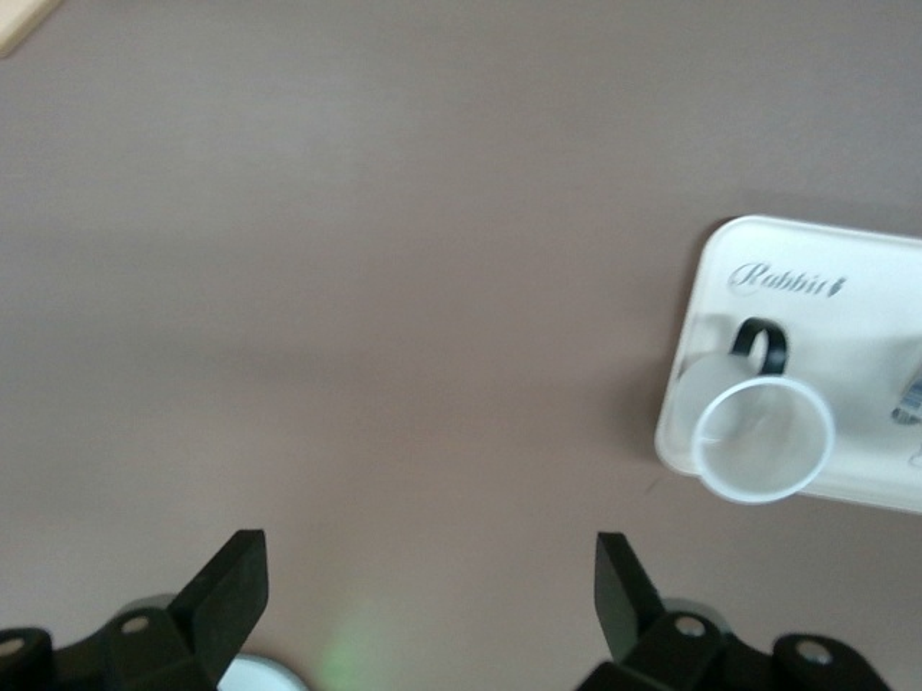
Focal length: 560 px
How deep is the cup at <757, 428> relative to the fingertips, in the gripper's pointing direction?
30.6 centimetres.
I need to line up with the cup at <757, 428>. How far sideways?
25.7 centimetres right.
